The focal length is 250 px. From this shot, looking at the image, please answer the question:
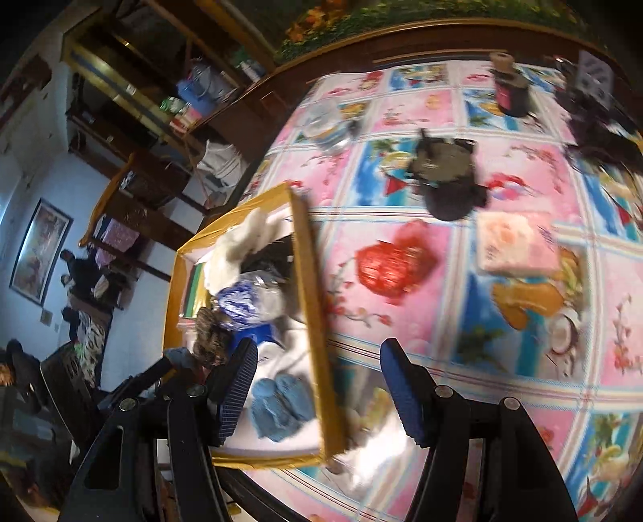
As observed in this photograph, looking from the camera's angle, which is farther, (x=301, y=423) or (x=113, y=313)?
(x=113, y=313)

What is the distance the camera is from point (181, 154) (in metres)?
2.025

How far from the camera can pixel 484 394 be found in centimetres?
14.3

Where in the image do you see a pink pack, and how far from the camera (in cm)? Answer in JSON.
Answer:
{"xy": [515, 245], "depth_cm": 15.0}

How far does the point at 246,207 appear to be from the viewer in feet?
1.098

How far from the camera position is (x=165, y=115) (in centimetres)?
141.9

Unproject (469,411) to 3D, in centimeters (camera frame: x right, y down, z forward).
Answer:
(5.1, 4.6, 6.3)

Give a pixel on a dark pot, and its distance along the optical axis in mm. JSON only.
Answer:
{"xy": [451, 181], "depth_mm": 168}

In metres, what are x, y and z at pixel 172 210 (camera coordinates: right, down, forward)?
(-2.167, -1.001, 3.128)

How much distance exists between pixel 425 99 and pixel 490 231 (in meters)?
0.294

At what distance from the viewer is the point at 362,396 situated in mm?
195

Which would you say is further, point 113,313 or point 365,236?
point 113,313

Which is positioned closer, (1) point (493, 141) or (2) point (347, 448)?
(2) point (347, 448)

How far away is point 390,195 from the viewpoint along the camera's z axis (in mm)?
264

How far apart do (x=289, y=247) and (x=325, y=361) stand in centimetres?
13.5

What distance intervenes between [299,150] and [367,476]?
0.467 meters

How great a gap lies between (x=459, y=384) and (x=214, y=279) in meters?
0.268

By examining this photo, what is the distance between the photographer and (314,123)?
0.298 meters

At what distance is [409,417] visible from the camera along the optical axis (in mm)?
75
